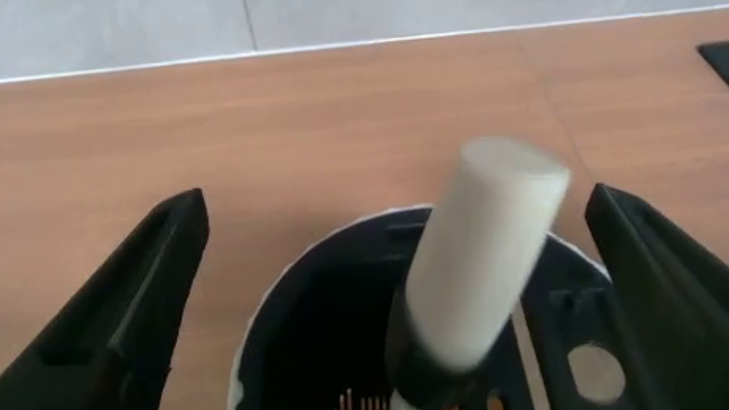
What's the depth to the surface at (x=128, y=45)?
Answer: Depth: 61.9 centimeters.
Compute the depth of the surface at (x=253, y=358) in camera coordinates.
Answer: The camera is 17.5 centimeters from the surface at (x=253, y=358).
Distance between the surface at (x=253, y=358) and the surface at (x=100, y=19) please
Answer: About 56.6 centimeters.
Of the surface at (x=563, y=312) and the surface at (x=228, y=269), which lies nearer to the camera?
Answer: It's the surface at (x=563, y=312).
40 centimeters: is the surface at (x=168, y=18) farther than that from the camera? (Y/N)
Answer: Y
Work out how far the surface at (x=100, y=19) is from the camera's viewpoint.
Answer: The camera is 59.6 centimeters from the surface at (x=100, y=19).
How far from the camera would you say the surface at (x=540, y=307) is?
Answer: About 19.0 centimeters.
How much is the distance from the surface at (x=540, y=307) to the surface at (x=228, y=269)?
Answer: Best guess: 31.4 centimeters.
